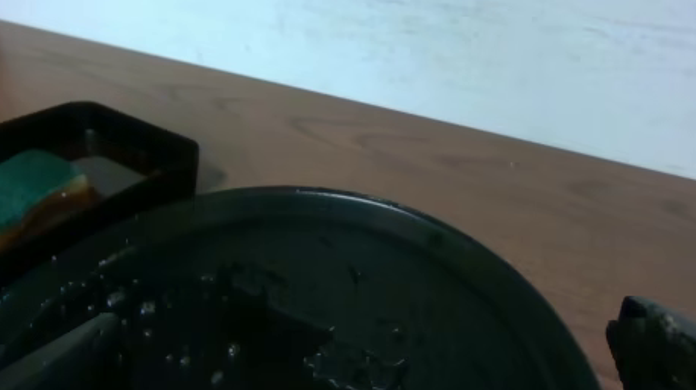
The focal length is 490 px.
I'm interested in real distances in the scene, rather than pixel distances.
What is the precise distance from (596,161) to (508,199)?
6.18 inches

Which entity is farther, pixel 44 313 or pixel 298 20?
pixel 298 20

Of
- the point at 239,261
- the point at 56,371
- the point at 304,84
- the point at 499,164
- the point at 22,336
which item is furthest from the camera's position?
the point at 304,84

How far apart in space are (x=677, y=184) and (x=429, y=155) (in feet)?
0.881

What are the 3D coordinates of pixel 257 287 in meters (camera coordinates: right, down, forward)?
(-0.062, 0.064, 0.346)

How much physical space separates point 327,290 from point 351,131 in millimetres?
272

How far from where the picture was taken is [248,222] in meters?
0.404

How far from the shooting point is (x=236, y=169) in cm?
49.1

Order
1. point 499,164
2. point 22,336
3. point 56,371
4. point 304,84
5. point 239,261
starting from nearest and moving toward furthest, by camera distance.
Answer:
point 56,371 → point 22,336 → point 239,261 → point 499,164 → point 304,84

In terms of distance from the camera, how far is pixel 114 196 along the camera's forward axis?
36.6cm

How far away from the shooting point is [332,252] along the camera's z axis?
38.1 cm

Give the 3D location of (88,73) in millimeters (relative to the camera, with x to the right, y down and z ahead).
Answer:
(-364, -171, 688)

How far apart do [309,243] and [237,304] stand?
0.079 meters

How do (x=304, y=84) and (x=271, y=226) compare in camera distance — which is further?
(x=304, y=84)

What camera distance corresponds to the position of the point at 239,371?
0.289 metres

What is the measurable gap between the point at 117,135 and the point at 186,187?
0.430 ft

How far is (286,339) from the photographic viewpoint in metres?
0.310

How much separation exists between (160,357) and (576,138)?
49.4 cm

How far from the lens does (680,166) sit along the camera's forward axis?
1.757 ft

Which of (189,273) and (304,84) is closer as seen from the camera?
(189,273)

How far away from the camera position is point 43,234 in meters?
0.328

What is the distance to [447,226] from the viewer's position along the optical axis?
393 mm

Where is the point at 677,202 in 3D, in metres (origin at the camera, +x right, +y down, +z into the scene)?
(0.334, 0.008, 0.492)
